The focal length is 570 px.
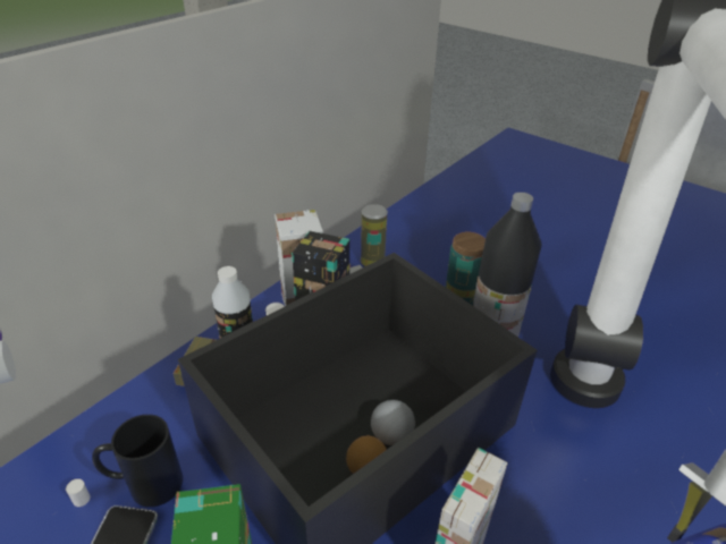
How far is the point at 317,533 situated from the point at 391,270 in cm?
47.0

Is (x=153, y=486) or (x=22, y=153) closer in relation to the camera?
(x=153, y=486)

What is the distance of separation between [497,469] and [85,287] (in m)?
0.919

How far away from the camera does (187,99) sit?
3.907 ft

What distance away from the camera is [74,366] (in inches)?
48.66

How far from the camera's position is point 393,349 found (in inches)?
40.74

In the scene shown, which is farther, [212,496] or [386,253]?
[386,253]

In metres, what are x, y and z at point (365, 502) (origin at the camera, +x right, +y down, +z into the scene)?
(0.003, 0.273, 0.678)

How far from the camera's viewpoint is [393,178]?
1.978 m

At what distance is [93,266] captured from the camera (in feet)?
3.852

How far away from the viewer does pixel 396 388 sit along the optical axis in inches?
37.96

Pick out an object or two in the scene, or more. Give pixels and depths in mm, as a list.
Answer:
- mug [149,472]: 744 mm
- cap [78,492]: 774 mm
- box [472,501]: 610 mm
- ball [391,422]: 836 mm

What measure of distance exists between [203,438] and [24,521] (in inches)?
9.84

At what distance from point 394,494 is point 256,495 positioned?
174mm

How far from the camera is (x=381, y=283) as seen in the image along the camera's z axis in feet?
3.239

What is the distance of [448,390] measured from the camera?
0.962 metres

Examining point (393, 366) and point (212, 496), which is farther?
point (393, 366)

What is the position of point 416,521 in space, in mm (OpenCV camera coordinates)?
(74, 342, 782)
